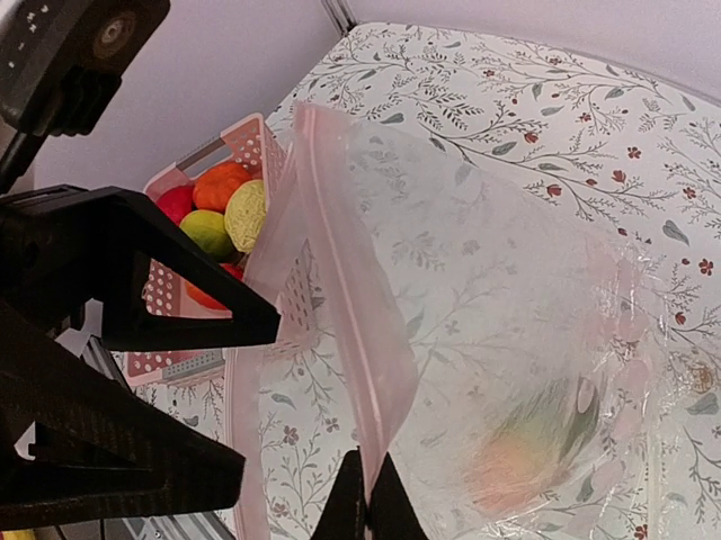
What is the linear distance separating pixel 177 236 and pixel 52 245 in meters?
0.047

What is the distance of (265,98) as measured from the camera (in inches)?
24.11

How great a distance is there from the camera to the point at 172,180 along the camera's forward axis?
0.480 meters

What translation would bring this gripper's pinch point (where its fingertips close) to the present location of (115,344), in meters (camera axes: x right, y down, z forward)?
(-0.106, -0.020, 0.045)

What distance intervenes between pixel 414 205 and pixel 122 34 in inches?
13.23

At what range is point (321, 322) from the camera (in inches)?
14.98

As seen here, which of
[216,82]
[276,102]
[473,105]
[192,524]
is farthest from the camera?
[276,102]

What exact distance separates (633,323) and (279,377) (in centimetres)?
33.7

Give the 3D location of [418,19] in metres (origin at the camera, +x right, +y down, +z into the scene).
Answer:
(0.094, -0.415, 0.545)

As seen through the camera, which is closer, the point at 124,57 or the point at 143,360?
the point at 124,57

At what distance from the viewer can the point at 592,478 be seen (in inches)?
9.16

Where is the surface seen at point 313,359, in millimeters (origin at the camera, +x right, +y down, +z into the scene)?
(-48, 90, 367)

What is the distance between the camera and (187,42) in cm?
45.9

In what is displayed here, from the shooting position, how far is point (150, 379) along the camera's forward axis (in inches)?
12.88

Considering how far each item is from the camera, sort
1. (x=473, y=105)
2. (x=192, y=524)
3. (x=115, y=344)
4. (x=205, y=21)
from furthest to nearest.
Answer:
(x=205, y=21), (x=473, y=105), (x=192, y=524), (x=115, y=344)

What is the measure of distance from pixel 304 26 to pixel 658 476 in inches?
31.26

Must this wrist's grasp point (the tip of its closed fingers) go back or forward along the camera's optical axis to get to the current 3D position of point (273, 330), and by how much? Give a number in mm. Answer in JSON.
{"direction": "forward", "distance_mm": 50}

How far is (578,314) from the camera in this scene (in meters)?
0.291

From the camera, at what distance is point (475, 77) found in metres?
0.443

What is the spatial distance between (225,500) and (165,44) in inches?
22.88

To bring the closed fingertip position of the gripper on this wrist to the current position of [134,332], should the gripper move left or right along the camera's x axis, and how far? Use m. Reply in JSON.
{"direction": "left", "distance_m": 0.095}

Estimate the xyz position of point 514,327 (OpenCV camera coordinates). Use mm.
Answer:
(130, 51, 308)

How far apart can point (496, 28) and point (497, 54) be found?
0.232 feet

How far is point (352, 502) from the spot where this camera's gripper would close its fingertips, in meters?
0.027

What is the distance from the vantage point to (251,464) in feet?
1.125

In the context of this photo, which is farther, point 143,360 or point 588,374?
point 143,360

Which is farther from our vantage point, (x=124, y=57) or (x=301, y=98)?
(x=301, y=98)
